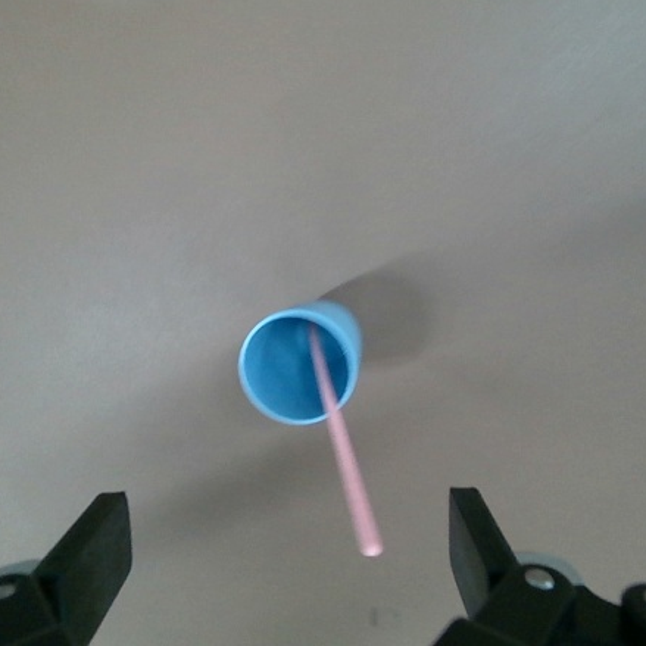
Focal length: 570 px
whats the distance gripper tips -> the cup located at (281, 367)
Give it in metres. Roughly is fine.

0.28 meters.

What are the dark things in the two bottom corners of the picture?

Black gripper fingers

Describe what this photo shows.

A blue cup with a pink stick leaning out of it sits on a plain grey surface. Two black gripper fingers show at the bottom left and bottom right corners. The cup casts a soft shadow up and to the right.

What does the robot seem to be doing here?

It seems to be putting a stick into a cup or about to take it out.

